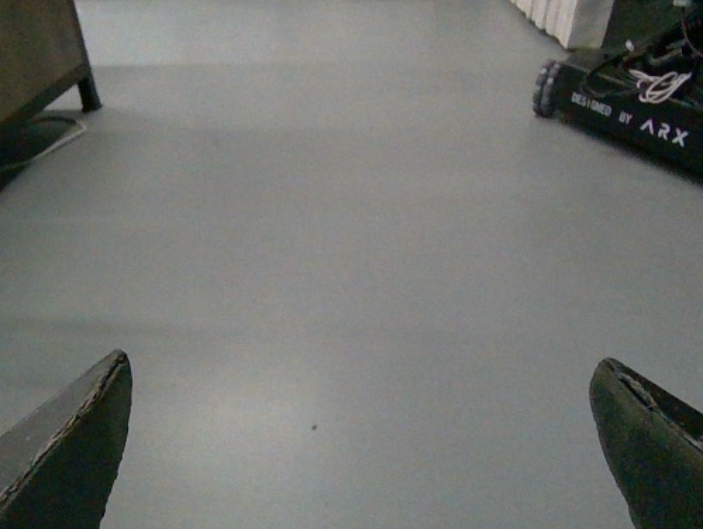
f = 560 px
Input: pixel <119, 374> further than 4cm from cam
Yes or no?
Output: Yes.
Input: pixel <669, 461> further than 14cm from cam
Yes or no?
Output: No.
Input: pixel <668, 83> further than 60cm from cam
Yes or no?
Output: Yes.
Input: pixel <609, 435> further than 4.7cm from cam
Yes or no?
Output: Yes.
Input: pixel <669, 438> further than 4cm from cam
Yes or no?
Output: Yes.
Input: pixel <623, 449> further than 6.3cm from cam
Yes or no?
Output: Yes.
